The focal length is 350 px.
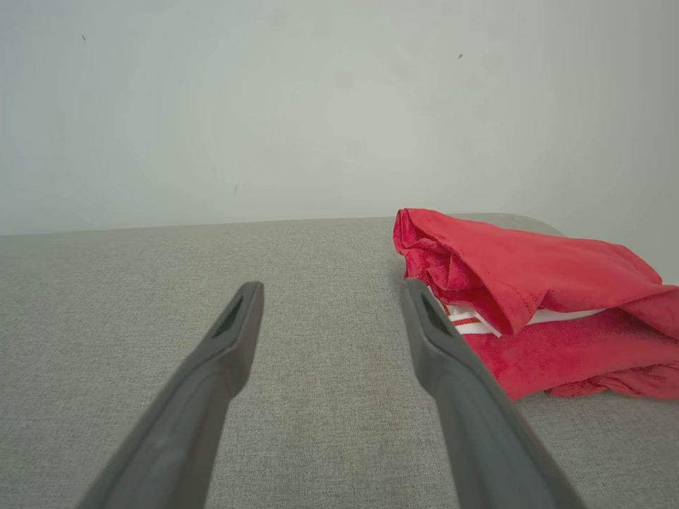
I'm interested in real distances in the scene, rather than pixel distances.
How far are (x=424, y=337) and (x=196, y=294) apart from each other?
0.278 m

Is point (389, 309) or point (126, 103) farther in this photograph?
point (126, 103)

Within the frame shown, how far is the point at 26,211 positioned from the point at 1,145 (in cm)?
11.7

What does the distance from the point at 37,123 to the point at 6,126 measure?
0.055 meters

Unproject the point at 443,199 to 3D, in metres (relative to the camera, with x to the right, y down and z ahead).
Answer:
(0.197, -0.103, 0.661)

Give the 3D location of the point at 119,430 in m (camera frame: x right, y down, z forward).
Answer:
(-0.137, 0.109, 0.207)

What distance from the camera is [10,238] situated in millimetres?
453

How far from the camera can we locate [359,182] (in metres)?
0.641

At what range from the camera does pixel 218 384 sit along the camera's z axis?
0.243ft

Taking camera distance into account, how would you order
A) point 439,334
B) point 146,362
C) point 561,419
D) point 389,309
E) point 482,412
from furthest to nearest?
point 389,309 > point 146,362 > point 561,419 > point 439,334 > point 482,412

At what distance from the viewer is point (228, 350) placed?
0.080 m

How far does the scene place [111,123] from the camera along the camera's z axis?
0.580m

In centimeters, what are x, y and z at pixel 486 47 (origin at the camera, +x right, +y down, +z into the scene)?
(22.8, -32.2, 55.4)

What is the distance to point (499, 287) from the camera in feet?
0.626

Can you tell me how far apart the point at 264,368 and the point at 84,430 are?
11.6 cm

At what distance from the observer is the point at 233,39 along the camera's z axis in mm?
537

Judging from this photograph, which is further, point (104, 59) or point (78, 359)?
point (104, 59)

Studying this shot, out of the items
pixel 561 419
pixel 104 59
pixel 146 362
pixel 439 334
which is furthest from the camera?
pixel 104 59

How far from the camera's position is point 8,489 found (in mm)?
177

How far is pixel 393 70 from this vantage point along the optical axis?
56.5 centimetres

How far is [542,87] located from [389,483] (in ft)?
2.119

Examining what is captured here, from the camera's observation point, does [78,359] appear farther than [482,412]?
Yes

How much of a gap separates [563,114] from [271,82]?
49.2 centimetres
